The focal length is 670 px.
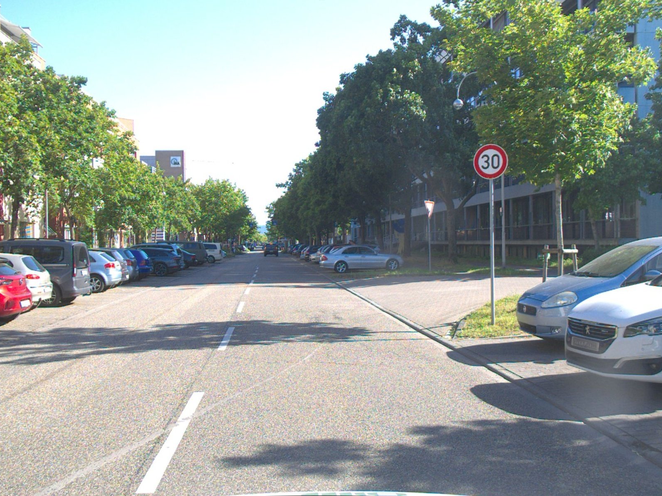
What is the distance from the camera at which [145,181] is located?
53.3 meters

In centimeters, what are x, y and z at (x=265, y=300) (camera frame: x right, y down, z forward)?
(-191, 145, 1923)

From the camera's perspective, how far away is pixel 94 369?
884cm

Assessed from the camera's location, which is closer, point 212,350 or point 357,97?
point 212,350

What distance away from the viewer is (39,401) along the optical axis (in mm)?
7116

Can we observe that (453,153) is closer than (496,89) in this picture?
No

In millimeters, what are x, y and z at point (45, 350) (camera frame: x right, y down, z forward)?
(-4642, 1595, 10804)

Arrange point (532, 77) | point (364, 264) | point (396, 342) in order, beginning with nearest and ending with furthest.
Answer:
point (396, 342) < point (532, 77) < point (364, 264)

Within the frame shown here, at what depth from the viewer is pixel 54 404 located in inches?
272

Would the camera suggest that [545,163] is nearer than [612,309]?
No

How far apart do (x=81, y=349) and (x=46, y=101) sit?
25433mm

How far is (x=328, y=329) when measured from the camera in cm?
1284

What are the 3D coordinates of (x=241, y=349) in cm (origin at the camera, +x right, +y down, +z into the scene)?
(-138, 150, 1026)

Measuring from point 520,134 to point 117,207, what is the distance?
43.0 m

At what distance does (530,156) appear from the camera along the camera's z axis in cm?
1384

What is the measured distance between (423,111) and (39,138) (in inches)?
650

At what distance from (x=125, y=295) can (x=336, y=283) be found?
9.19 metres

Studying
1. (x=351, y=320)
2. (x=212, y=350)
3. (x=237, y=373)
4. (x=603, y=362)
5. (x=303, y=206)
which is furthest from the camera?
(x=303, y=206)

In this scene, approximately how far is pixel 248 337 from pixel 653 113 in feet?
80.1

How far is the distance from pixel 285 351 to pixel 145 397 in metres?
3.28

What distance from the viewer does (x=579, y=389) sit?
7138 millimetres

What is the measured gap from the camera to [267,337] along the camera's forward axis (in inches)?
455

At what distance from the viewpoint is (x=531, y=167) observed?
1329cm
